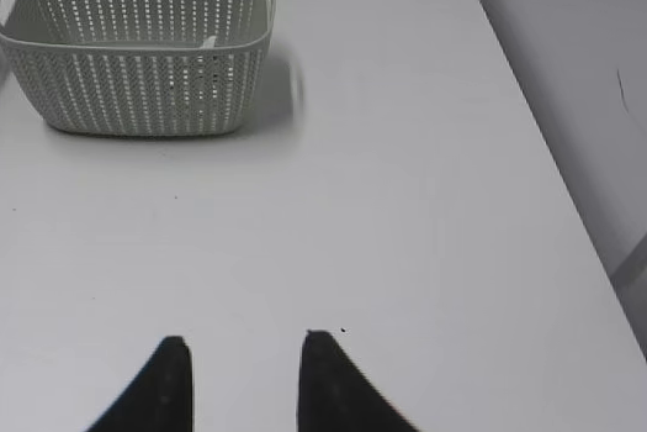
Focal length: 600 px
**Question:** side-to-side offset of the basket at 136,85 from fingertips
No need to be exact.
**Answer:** It comes to 8 centimetres to the left.

